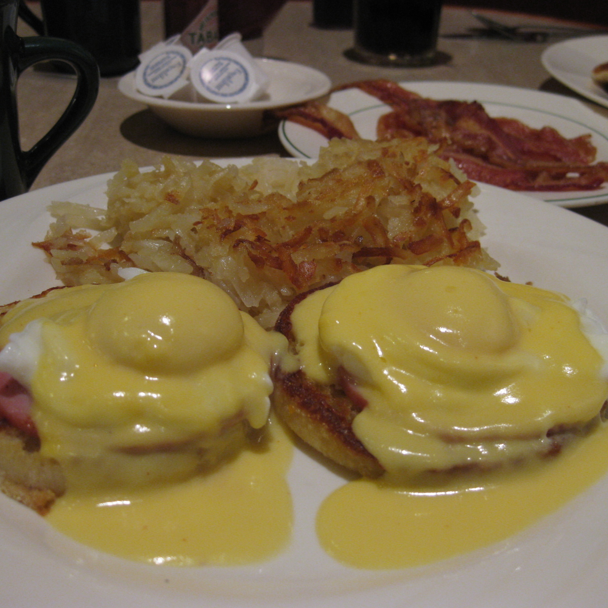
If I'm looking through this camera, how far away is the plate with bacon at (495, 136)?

The plate with bacon at (495, 136) sits about 35.3 cm away.

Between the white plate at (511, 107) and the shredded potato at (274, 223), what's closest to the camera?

Closer: the shredded potato

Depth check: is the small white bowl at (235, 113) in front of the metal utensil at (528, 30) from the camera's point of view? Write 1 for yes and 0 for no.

1

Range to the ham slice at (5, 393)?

20.4 cm or so.

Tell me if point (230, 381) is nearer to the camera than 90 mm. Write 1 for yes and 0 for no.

0

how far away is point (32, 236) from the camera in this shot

Close to 26.1 cm.

